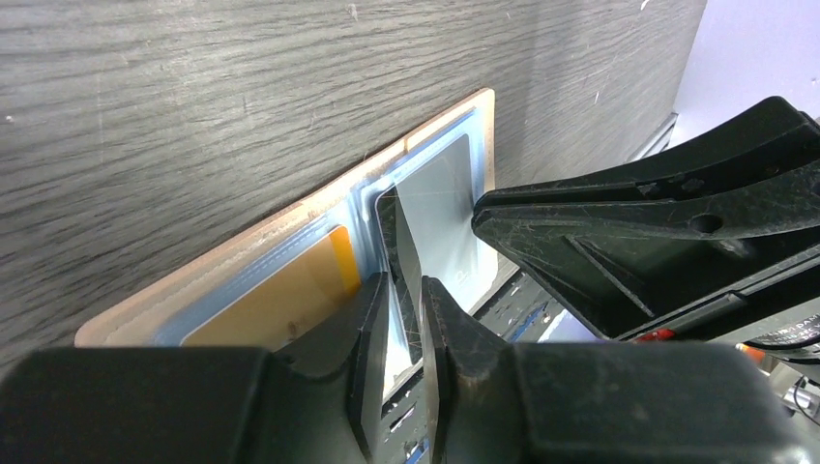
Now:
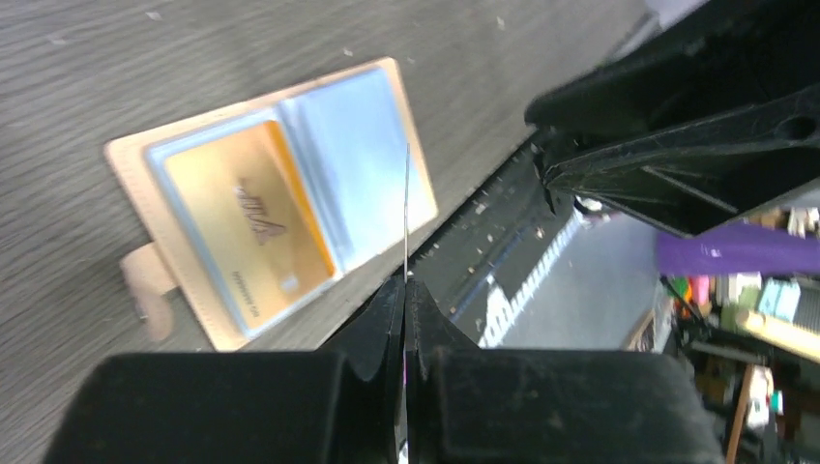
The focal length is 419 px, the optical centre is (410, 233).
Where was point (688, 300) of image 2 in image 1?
hidden
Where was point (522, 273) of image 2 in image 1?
hidden
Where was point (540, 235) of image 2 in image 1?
[545, 320]
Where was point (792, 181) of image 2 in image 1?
moved
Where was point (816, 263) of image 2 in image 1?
hidden
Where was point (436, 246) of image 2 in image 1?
hidden
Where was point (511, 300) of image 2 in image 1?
hidden
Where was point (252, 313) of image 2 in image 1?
hidden
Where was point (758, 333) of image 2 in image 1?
hidden
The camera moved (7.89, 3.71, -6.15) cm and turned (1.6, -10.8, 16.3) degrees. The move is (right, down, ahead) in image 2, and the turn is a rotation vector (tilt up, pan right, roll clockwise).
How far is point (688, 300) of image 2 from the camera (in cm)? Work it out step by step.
In image 1: hidden, so can't triangulate
Depth ≈ 80.4 cm
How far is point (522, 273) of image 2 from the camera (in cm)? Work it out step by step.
In image 1: hidden, so can't triangulate
Depth ≈ 38.4 cm
